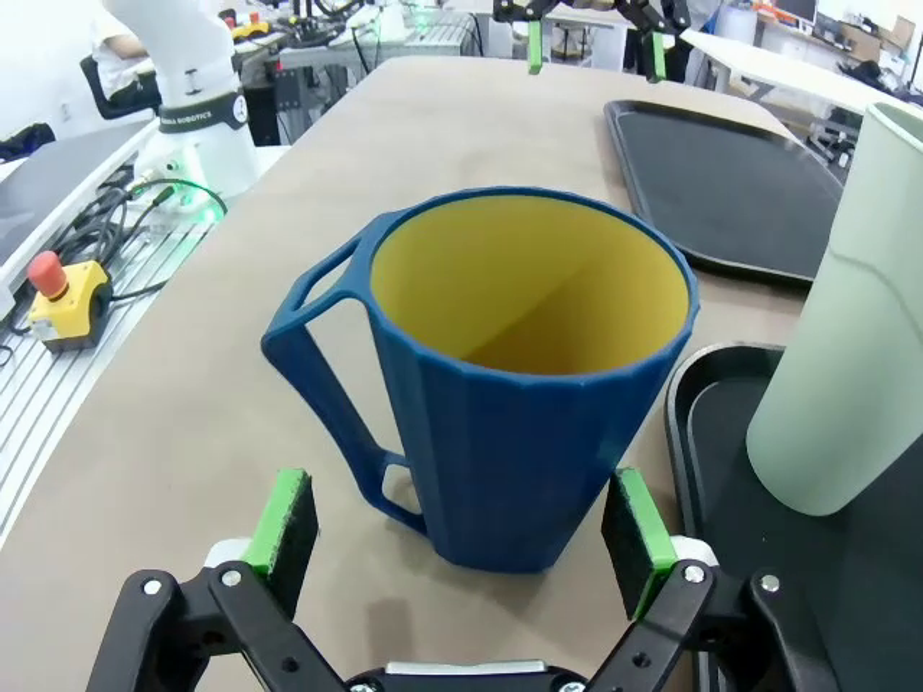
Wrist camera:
- What width must the gripper clear to close on the dark-blue mug located at <505, 418>? I need it in centimeters.
- 9.1 centimetres
- Checking: how far is the red emergency-stop button located at <54, 273> from my camera right now? I need it in centimeters.
- 40.3 centimetres
- Work out how far the dark-blue mug located at <505, 418> is from the camera's viewpoint. I need it in centimeters.
- 9.9 centimetres
- What's the straight distance from the dark-blue mug located at <505, 418> over to the red emergency-stop button located at <54, 273>? I need it in centimeters.
- 52.5 centimetres
